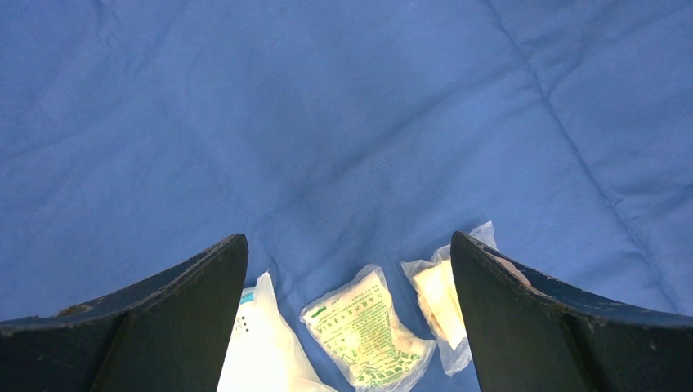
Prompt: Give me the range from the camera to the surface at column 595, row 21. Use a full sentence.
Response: The camera is separated from the surface at column 595, row 21 by 33.6 cm.

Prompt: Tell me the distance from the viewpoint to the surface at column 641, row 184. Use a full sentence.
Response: The surface at column 641, row 184 appears at a camera distance of 33.8 cm.

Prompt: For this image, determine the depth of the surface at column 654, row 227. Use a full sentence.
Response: The surface at column 654, row 227 sits 33.9 cm from the camera.

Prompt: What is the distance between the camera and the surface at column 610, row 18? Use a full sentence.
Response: In camera coordinates, the surface at column 610, row 18 has a depth of 33.6 cm.

